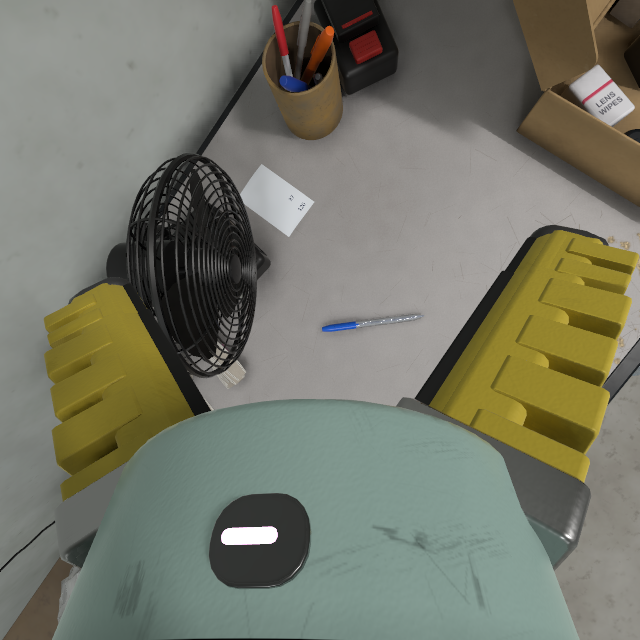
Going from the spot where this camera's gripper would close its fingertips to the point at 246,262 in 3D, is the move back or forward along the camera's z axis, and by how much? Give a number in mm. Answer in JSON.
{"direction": "forward", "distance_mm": 297}

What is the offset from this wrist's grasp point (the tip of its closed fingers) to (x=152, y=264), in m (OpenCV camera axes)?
(-0.125, -0.033, 0.160)

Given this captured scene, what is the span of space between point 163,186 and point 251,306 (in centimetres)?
17.2

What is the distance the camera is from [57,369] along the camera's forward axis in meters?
0.084

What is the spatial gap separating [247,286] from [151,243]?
0.152 m

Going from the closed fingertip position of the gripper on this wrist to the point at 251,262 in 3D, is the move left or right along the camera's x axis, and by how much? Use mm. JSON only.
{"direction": "left", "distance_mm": 81}

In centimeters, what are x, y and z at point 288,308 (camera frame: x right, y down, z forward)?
(-4.6, -1.7, 54.3)

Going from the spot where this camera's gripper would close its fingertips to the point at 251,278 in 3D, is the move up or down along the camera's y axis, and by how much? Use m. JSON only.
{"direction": "up", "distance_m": 0.039}

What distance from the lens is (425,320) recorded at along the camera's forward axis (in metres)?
0.516

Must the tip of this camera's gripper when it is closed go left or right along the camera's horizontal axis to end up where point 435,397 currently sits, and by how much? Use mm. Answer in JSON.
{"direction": "right", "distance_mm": 19}

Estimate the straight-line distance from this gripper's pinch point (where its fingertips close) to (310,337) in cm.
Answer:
42.2

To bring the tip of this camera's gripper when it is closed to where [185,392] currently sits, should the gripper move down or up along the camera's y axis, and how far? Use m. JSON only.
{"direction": "down", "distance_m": 0.023}

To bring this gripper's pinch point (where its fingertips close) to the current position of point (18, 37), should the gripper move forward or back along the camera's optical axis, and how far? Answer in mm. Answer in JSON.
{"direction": "forward", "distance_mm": 198}

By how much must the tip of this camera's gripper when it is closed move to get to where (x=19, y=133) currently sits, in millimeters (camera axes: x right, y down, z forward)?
(-290, -171, 244)

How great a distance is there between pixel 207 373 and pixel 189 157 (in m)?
0.196

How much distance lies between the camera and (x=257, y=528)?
0.035 m

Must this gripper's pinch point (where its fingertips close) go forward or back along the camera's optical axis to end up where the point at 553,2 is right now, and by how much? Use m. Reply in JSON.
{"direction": "forward", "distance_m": 0.200}

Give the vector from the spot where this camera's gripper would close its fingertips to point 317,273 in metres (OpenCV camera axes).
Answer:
(-0.005, -0.058, 0.419)

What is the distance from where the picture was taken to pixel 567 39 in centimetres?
33.8

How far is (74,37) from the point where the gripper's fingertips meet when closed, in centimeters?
41.5
